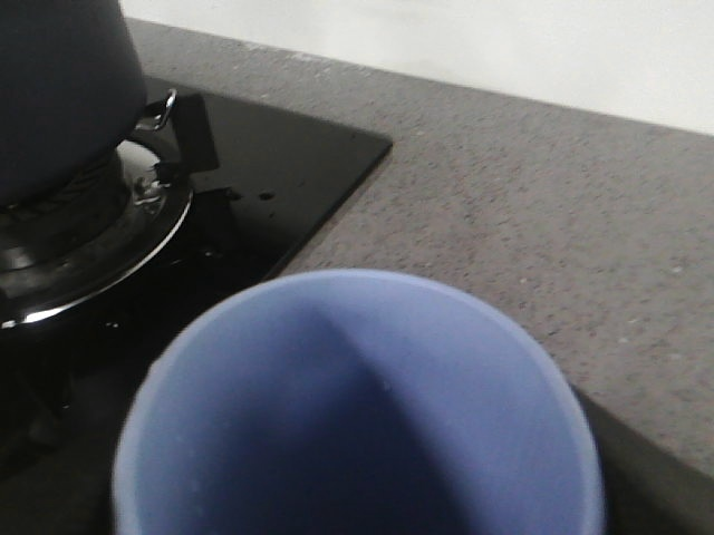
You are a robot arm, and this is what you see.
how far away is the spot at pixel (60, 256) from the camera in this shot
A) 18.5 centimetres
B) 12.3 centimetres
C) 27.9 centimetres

C)

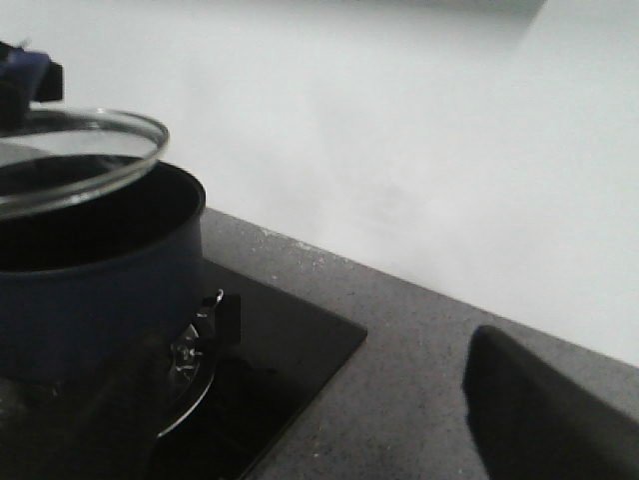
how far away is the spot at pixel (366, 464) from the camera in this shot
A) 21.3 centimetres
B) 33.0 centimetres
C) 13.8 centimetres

B)

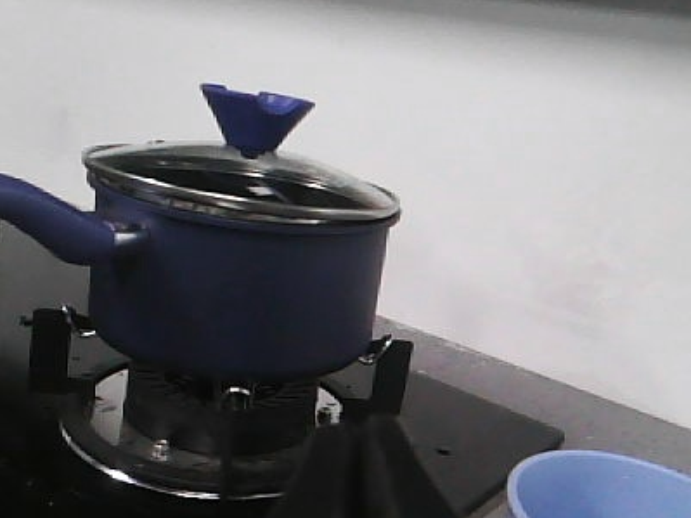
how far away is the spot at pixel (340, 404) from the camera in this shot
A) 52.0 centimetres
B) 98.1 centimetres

A)

